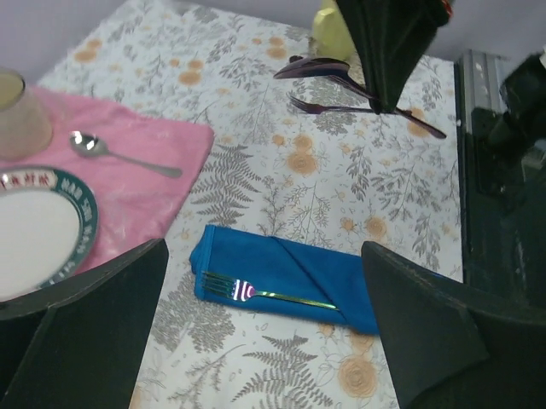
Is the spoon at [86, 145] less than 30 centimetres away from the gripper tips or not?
No
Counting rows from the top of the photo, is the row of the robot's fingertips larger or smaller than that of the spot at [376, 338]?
Smaller
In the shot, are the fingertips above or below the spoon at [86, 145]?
Below
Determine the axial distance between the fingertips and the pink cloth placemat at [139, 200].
20.0 centimetres
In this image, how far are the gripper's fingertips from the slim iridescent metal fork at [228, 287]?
23.6 centimetres
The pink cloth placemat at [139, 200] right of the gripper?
No
